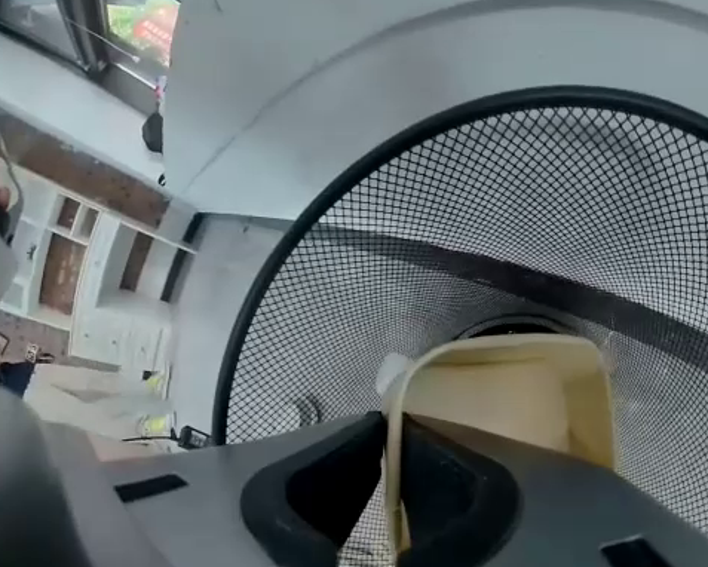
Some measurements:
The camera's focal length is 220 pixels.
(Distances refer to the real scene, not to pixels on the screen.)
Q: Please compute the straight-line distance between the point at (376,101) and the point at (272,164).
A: 7.4 inches
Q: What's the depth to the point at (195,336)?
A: 39.3 inches
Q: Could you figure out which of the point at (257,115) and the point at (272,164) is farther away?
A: the point at (272,164)
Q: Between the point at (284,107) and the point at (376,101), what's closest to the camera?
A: the point at (376,101)
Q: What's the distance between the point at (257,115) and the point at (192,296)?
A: 56.0 inches
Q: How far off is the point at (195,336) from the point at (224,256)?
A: 16.5 inches
